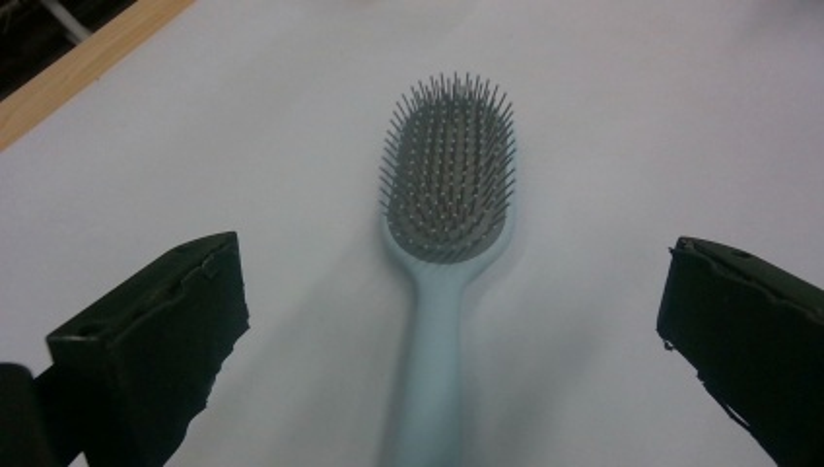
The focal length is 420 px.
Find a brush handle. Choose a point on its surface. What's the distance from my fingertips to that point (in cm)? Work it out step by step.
Where the fingertips would meet: at (450, 258), depth ~ 11.2 cm
Brush handle: at (428, 446), depth ~ 16.6 cm
Forward = object depth - fingertip depth = 16.6 - 11.2 = 5.4 cm
Right of the fingertips ~ -0.3 cm
Down from the fingertips ~ 7.8 cm
Straight-line distance = sqrt(forward**2 + right**2 + down**2) = sqrt(5.4**2 + (-0.3)**2 + 7.8**2) = 9.5 cm
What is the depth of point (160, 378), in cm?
6.4
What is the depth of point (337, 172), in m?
0.27
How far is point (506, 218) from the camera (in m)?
0.21
